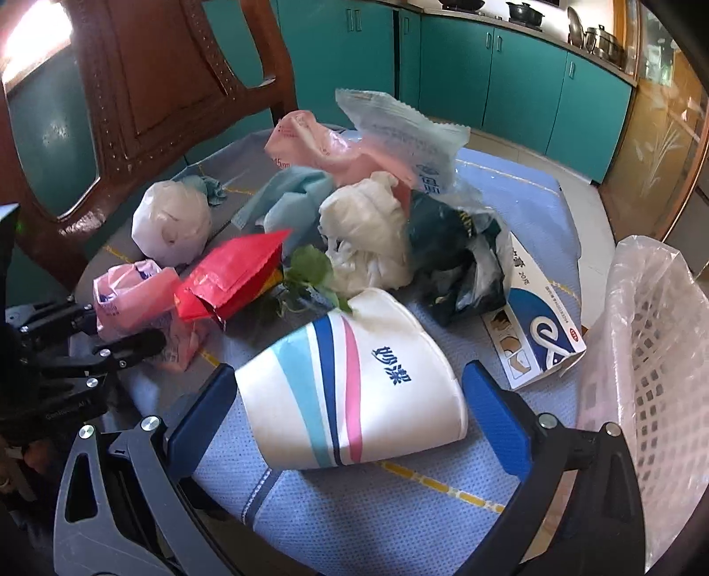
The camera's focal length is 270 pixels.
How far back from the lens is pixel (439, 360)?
It's about 0.103 meters away.
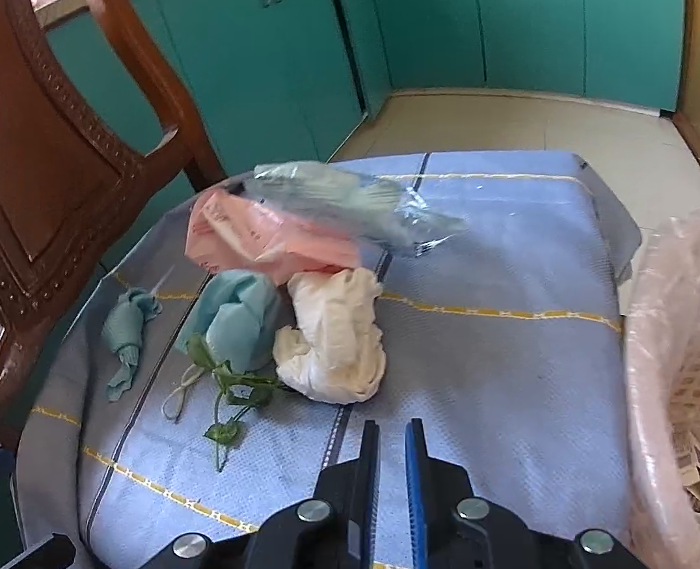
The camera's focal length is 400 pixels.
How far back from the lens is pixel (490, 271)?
It's about 0.249 meters away.
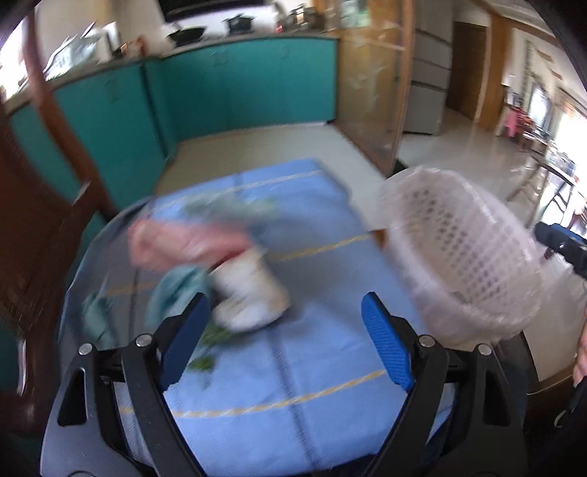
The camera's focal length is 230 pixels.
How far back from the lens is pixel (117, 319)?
It's about 0.204 meters away.
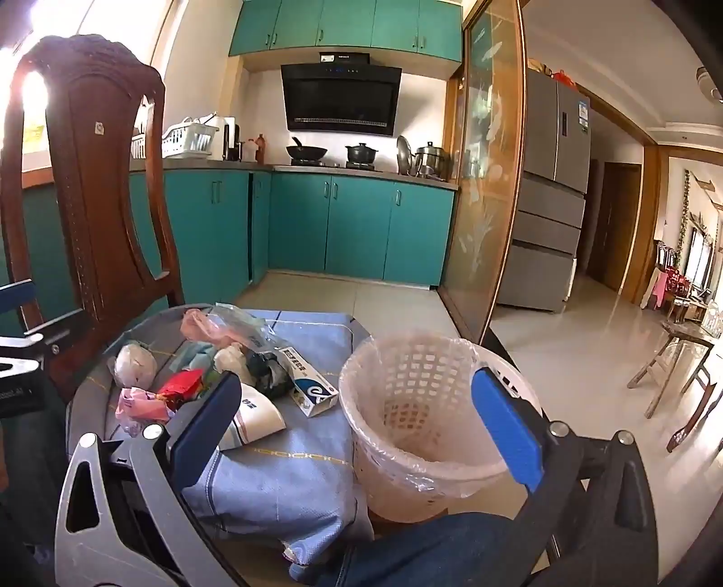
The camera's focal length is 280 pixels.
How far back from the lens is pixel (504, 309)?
It's about 1.813 meters away.
